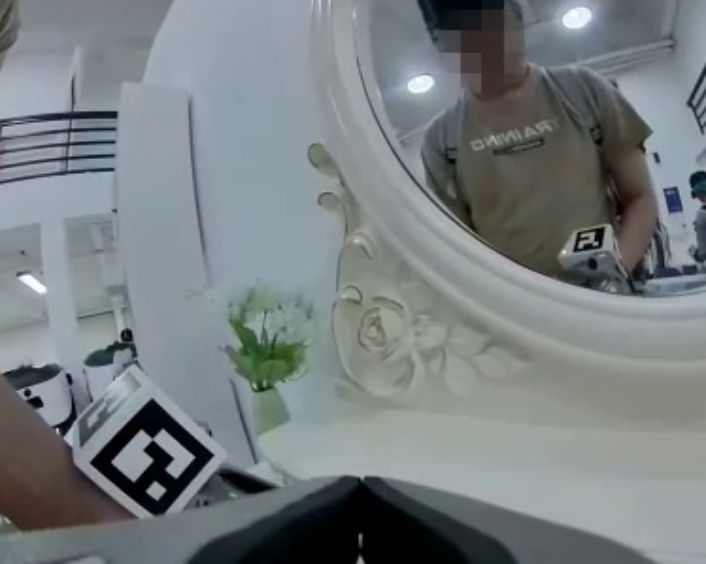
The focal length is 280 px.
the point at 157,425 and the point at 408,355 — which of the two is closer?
the point at 157,425

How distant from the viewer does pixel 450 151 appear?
280mm

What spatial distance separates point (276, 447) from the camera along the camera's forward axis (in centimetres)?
25.8

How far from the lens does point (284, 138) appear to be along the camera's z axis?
49.8 centimetres

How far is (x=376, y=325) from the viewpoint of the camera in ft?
0.93

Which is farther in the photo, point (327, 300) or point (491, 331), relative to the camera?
point (327, 300)

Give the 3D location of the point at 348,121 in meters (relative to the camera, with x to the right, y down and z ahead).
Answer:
(-0.006, -0.175, 0.298)

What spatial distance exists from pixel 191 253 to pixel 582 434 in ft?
3.33

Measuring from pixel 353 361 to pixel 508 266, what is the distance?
212 millimetres

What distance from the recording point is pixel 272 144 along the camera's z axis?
0.53 metres

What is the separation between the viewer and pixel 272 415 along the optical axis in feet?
1.20

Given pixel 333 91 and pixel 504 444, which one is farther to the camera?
pixel 333 91

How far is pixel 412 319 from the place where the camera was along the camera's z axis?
0.897ft

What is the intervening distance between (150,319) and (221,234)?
0.33 metres

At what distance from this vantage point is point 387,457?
0.672ft

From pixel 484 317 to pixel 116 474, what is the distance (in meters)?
0.27

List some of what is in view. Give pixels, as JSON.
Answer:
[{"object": "oval mirror", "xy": [608, 82]}]

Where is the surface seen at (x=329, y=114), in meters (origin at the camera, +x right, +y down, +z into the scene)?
(-0.027, -0.194, 0.315)
